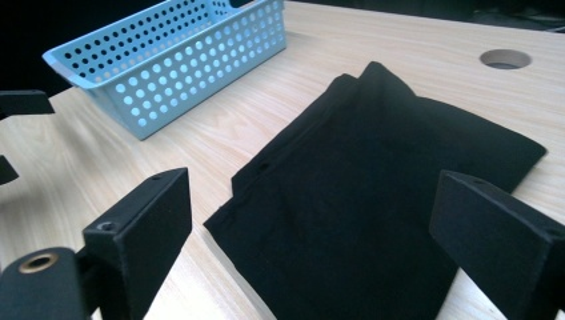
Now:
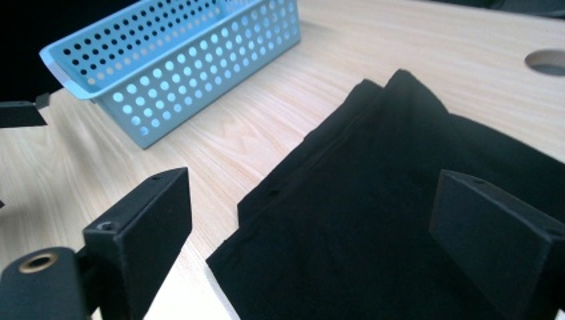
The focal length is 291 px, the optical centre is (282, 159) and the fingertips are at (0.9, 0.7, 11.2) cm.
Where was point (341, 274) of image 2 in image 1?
[325, 223]
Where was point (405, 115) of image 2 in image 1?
[378, 97]
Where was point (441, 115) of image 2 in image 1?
[409, 96]
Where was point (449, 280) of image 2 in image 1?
[417, 219]
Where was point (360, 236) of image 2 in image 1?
[341, 193]
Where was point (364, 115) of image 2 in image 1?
[342, 99]
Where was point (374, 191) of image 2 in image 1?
[352, 158]
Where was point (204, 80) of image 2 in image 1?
[199, 78]
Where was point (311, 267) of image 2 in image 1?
[298, 220]
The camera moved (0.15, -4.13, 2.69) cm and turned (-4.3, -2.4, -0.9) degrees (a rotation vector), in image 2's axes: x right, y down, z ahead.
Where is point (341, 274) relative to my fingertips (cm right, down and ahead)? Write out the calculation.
Same point in image 1: (325, 223)
Lens distortion: small
Without the rotation = (325, 223) rotated by (4.3, 2.4, 0.9) degrees = (336, 202)
Parallax in y = 202 - 274 = -72 px
Pixels from centre = 202 - 159 = 43 px
Depth = (focal length × move down - pixels from centre × move ahead) / parallax = (291 × (-4.13) - 43 × 2.69) / (-72) = (-1201.83 - 115.67) / (-72) = -1317.5 / (-72) = 18.3 cm
Right of the camera = (x - centre x) × depth / focal length = (341 - 282) × 18.3 / 291 = 3.7 cm
Down from the camera = (y - centre y) × depth / focal length = (274 - 159) × 18.3 / 291 = 7.2 cm
From the fingertips = (right, down, depth) - fingertips = (3.7, 7.2, 18.3) - (0.9, 0.7, 11.2) = (2.8, 6.5, 7.1) cm
Is that point where the fingertips would close? no
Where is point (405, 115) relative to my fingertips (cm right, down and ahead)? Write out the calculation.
Same point in image 1: (378, 97)
Lens distortion: small
Without the rotation = (378, 97) rotated by (4.3, 2.4, 0.9) degrees = (395, 74)
Parallax in y = 74 - 115 = -41 px
Pixels from centre = 74 - 159 = -85 px
Depth = (focal length × move down - pixels from centre × move ahead) / parallax = (291 × (-4.13) - (-85) × 2.69) / (-41) = (-1201.83 - (-228.65)) / (-41) = -973.18 / (-41) = 23.7 cm
Right of the camera = (x - centre x) × depth / focal length = (405 - 282) × 23.7 / 291 = 10.0 cm
Down from the camera = (y - centre y) × depth / focal length = (115 - 159) × 23.7 / 291 = -3.6 cm
From the fingertips = (right, down, depth) - fingertips = (10.0, -3.6, 23.7) - (0.9, 0.7, 11.2) = (9.1, -4.3, 12.5) cm
Is that point where the fingertips would close? no
